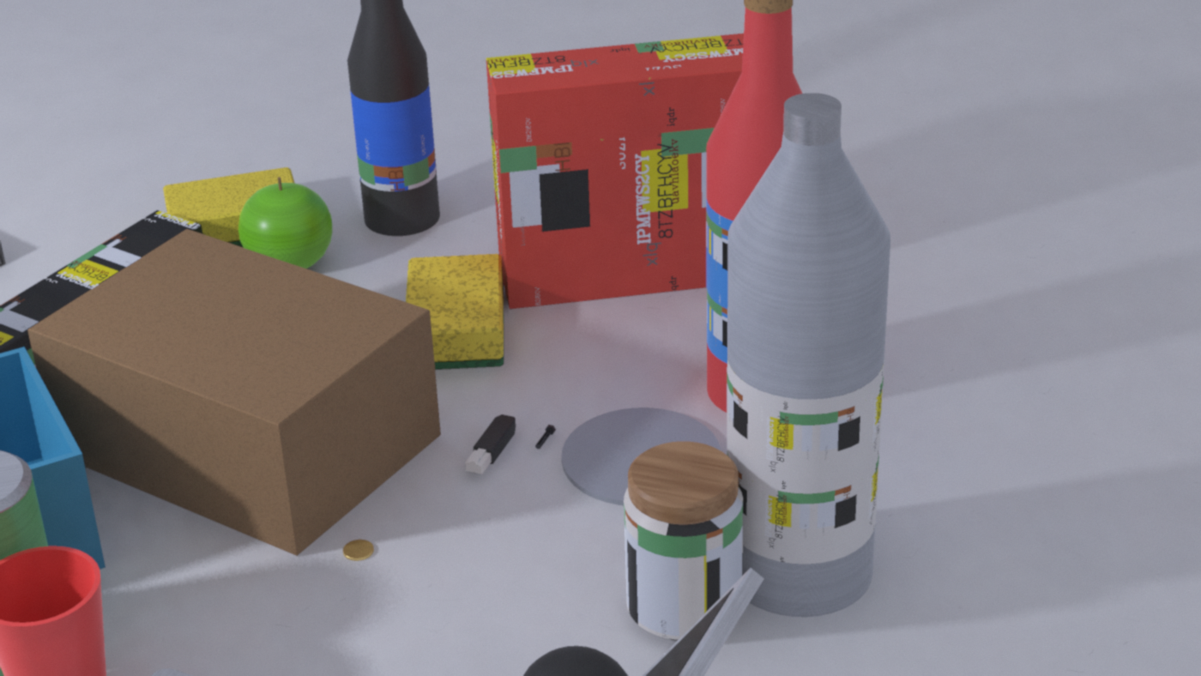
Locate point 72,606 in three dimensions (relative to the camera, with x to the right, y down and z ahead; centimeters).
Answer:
(-29.6, 15.0, 114.5)

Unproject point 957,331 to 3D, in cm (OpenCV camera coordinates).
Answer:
(25.4, -0.5, 145.2)

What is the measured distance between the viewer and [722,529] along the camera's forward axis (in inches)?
44.97

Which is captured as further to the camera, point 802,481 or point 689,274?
point 689,274

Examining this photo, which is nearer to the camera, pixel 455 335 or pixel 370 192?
pixel 455 335

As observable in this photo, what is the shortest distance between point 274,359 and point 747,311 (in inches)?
12.79

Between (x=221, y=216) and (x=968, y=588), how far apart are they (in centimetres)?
66.3

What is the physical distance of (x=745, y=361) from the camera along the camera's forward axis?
3.684 feet

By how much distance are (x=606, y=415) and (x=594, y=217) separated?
167 millimetres

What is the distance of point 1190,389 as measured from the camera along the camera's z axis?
1384 millimetres

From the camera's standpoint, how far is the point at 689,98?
142.5 cm

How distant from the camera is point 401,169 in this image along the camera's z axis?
1559 mm

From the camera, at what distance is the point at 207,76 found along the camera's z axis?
1844 mm

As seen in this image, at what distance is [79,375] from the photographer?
1297 millimetres

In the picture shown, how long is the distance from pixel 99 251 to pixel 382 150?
223 millimetres

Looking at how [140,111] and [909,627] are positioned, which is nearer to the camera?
[909,627]

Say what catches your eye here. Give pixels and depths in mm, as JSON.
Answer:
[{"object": "sponge", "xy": [461, 307], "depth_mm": 1439}]

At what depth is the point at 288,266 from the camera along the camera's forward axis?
1360 millimetres
